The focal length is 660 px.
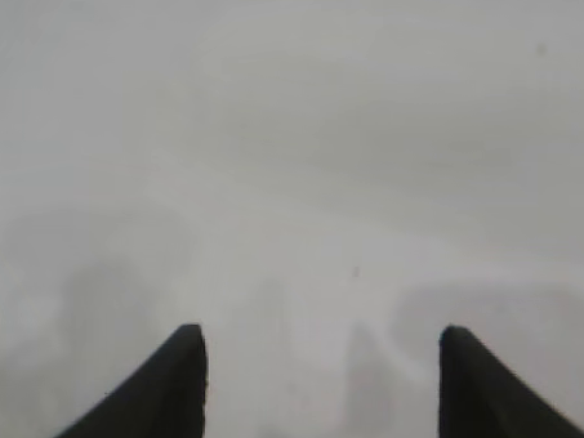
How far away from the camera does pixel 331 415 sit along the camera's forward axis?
0.806 ft

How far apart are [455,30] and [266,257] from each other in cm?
12.6

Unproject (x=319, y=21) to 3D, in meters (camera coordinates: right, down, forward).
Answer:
(0.012, -0.091, 0.300)

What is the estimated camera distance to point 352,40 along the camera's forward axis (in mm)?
292

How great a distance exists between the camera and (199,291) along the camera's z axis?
275 millimetres

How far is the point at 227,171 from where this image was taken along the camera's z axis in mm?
288

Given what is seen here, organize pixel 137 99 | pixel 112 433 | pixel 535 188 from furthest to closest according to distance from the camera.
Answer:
1. pixel 137 99
2. pixel 535 188
3. pixel 112 433

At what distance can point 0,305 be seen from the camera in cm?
30.0

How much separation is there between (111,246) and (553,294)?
0.18 m

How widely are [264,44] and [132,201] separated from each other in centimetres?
9.4

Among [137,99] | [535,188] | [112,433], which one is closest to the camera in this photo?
[112,433]

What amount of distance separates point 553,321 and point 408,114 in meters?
0.10

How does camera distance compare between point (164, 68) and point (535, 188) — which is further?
point (164, 68)

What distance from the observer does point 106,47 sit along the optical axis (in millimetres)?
331

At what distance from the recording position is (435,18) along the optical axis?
283mm

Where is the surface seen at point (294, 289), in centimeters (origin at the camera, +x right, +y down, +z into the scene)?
(0.1, 2.8, 26.3)

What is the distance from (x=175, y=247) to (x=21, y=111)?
11.6 centimetres

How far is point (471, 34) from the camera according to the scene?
27.6 cm

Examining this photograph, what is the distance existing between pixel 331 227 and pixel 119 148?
11.0 cm

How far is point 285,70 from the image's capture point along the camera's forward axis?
0.974 ft

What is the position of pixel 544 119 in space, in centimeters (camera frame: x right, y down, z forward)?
(9.9, -3.9, 25.4)

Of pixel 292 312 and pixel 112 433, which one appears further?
pixel 292 312

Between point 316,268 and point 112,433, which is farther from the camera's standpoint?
point 316,268
